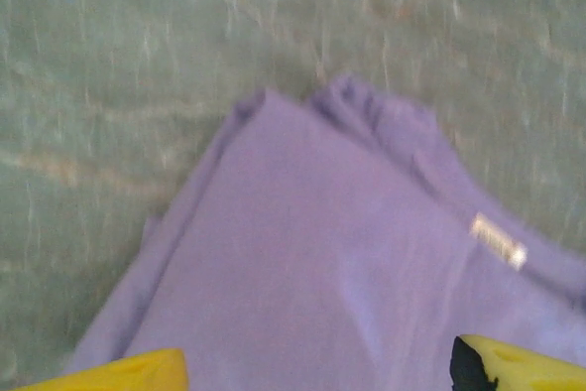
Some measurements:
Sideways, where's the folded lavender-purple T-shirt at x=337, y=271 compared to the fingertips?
11 mm right, approximately.
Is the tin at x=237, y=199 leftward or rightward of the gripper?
I can't spot any tin.
